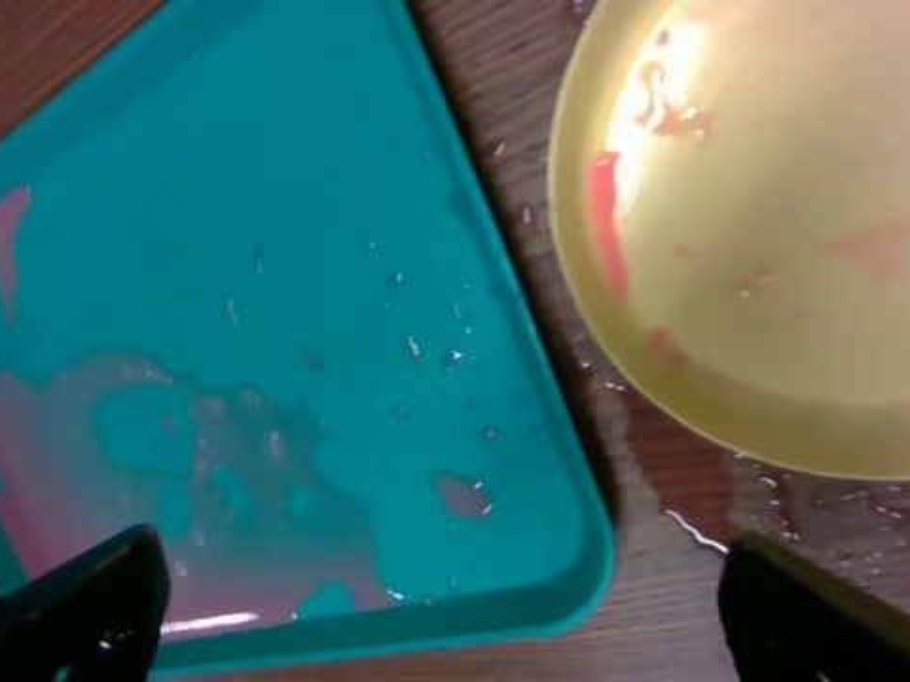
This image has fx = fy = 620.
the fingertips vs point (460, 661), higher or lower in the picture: higher
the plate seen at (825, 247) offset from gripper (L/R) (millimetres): right 122
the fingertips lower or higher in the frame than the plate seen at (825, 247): lower
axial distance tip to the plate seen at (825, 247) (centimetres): 11.9
